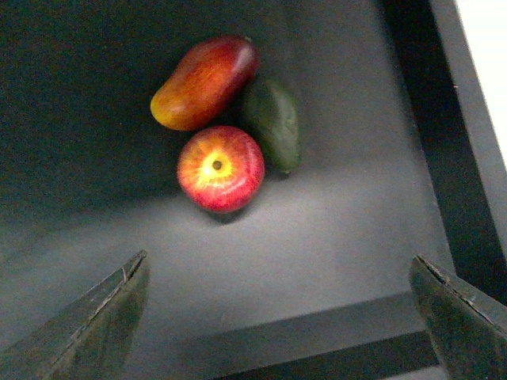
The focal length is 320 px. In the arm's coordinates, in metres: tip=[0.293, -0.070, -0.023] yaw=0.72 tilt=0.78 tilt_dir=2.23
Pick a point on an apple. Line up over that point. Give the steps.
Apple: at (220, 168)
Spot straight below the gripper: (246, 270)
Offset right in the image ≈ -0.025 m
Offset up in the image ≈ 0.079 m
Image right, in the arm's axes = (cos(yaw), sin(yaw)) = (cos(0.72), sin(0.72)) = (0.752, 0.659)
Image up, in the arm's axes = (-sin(yaw), cos(yaw)) = (-0.659, 0.752)
Move = offset right * image right + offset up * image up = -0.025 * (0.752, 0.659) + 0.079 * (-0.659, 0.752) = (-0.071, 0.043) m
Target = tip + move = (0.293, -0.070) + (-0.071, 0.043) = (0.222, -0.027) m
Distance to move = sqrt((-0.071)^2 + 0.043^2) = 0.083 m
Already lined up (within 0.02 m)? 0.083 >= 0.02, so no
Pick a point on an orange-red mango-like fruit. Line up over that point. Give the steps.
Orange-red mango-like fruit: at (204, 81)
Spot straight below the gripper: (246, 270)
Offset right in the image ≈ -0.042 m
Offset up in the image ≈ 0.161 m
Image right, in the arm's axes = (cos(yaw), sin(yaw)) = (cos(0.72), sin(0.72)) = (0.752, 0.659)
Image up, in the arm's axes = (-sin(yaw), cos(yaw)) = (-0.659, 0.752)
Move = offset right * image right + offset up * image up = -0.042 * (0.752, 0.659) + 0.161 * (-0.659, 0.752) = (-0.138, 0.093) m
Target = tip + move = (0.293, -0.070) + (-0.138, 0.093) = (0.155, 0.023) m
Distance to move = sqrt((-0.138)^2 + 0.093^2) = 0.166 m
Already lined up (within 0.02 m)? 0.166 >= 0.02, so no
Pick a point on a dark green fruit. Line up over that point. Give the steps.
Dark green fruit: at (271, 122)
Spot straight below the gripper: (246, 270)
Offset right in the image ≈ 0.017 m
Offset up in the image ≈ 0.127 m
Image right, in the arm's axes = (cos(yaw), sin(yaw)) = (cos(0.72), sin(0.72)) = (0.752, 0.659)
Image up, in the arm's axes = (-sin(yaw), cos(yaw)) = (-0.659, 0.752)
Move = offset right * image right + offset up * image up = 0.017 * (0.752, 0.659) + 0.127 * (-0.659, 0.752) = (-0.071, 0.107) m
Target = tip + move = (0.293, -0.070) + (-0.071, 0.107) = (0.222, 0.037) m
Distance to move = sqrt((-0.071)^2 + 0.107^2) = 0.128 m
Already lined up (within 0.02 m)? 0.128 >= 0.02, so no
